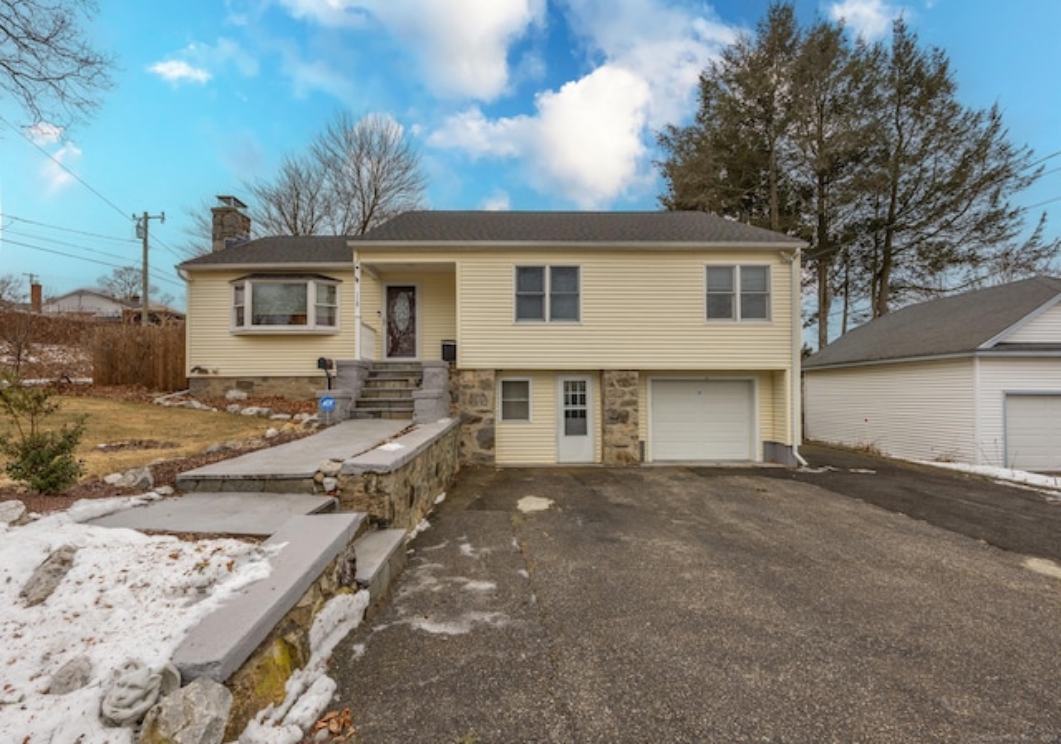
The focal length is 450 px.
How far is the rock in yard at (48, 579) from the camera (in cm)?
215.2
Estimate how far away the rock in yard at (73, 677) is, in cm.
167.0
